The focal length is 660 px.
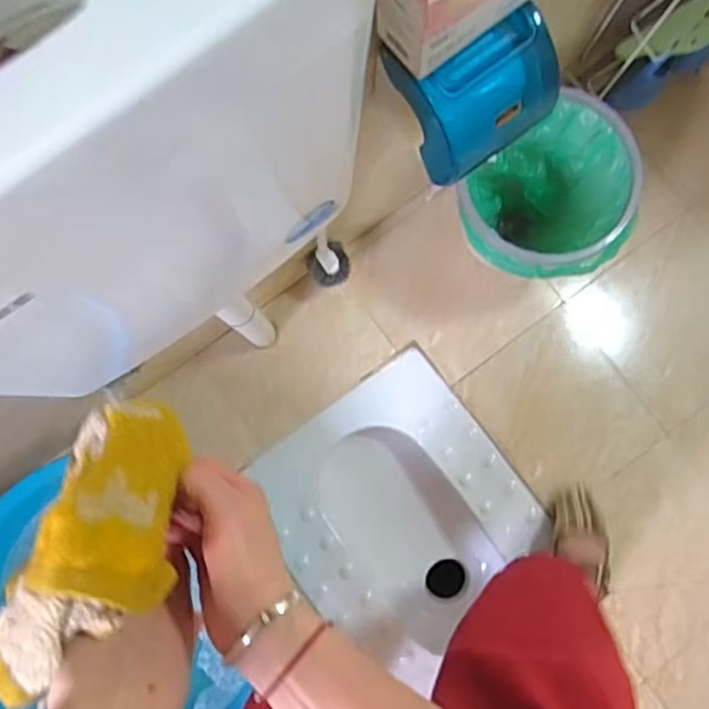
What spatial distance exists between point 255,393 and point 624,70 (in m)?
0.793

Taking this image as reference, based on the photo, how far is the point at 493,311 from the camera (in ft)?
3.965

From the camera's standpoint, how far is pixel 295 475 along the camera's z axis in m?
1.177

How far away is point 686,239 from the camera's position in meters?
1.199

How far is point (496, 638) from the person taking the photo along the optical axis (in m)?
0.777

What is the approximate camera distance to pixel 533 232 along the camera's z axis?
1182 mm

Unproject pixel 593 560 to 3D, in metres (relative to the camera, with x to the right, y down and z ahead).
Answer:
(0.390, 0.336, 1.087)

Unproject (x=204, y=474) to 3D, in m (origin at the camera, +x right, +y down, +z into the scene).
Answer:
(-0.086, 0.069, 0.381)

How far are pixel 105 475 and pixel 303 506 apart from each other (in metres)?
0.859

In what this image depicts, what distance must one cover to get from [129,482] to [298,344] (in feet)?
2.785

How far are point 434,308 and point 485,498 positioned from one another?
35.3 centimetres

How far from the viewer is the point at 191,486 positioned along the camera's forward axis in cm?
37.2

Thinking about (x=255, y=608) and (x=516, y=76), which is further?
(x=516, y=76)

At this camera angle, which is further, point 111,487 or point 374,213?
point 374,213

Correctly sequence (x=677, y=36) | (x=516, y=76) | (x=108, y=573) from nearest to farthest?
(x=108, y=573), (x=516, y=76), (x=677, y=36)

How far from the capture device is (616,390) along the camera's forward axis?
119.0 cm

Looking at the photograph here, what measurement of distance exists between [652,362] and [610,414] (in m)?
0.118

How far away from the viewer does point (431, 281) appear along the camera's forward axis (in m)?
1.214

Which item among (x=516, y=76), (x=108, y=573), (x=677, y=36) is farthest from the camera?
(x=677, y=36)

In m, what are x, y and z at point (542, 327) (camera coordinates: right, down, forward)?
(0.342, -0.050, 1.208)

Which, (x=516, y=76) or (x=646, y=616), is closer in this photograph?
(x=516, y=76)

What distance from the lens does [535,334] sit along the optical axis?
1211 millimetres

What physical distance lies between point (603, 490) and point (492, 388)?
25.9 centimetres
